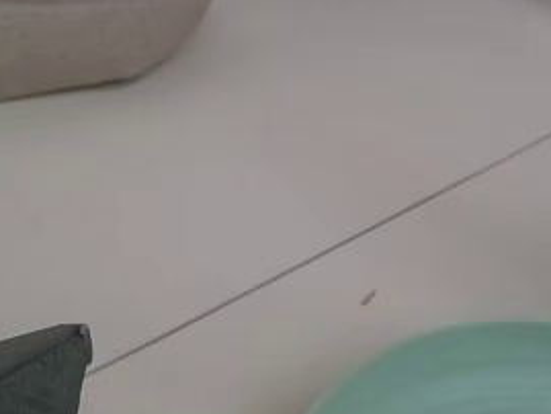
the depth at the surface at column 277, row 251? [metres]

The camera is 0.346 metres from the surface at column 277, row 251.

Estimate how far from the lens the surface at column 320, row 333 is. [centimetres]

Roughly 30.1 centimetres from the viewpoint.

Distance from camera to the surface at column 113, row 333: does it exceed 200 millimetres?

Yep

